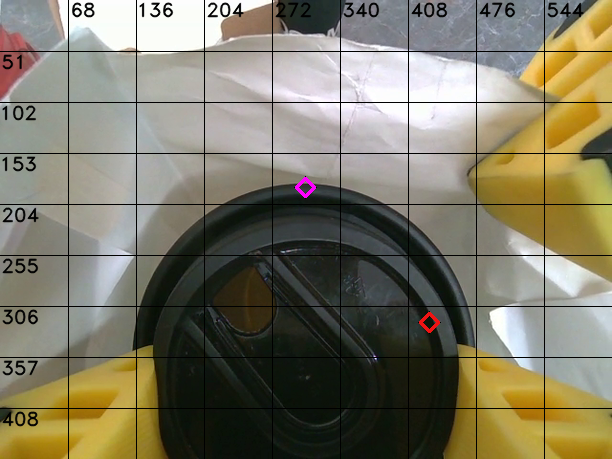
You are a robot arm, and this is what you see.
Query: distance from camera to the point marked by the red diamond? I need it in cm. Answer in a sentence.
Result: It's 8.2cm away.
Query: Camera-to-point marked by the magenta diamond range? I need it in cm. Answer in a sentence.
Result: That's 9.1cm.
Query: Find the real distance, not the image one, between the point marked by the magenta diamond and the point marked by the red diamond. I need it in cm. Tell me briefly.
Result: Approximately 4.2cm.
